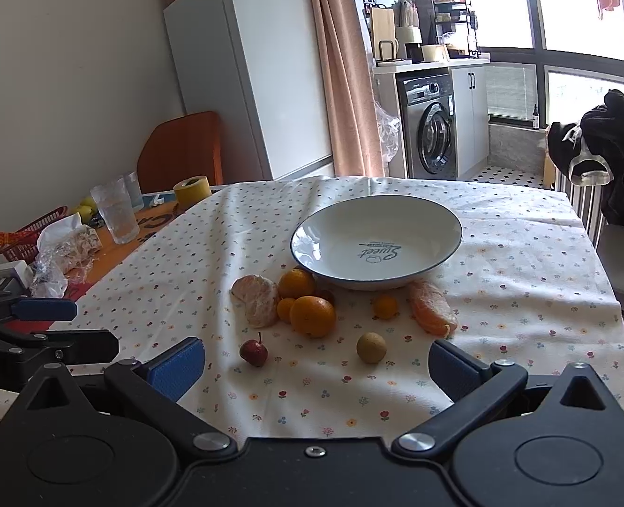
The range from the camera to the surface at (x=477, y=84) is 223.4 centimeters.
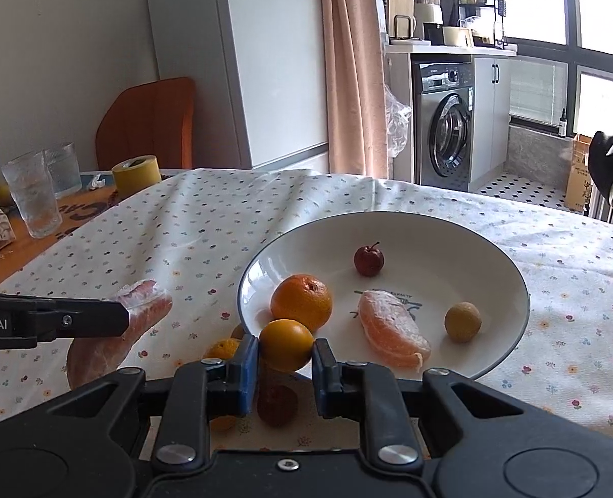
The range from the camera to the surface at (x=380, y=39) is 117.0 centimeters.
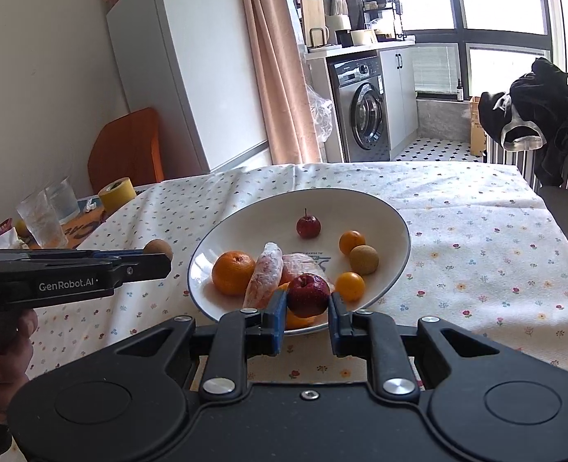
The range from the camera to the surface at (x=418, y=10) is 201.6 centimeters.
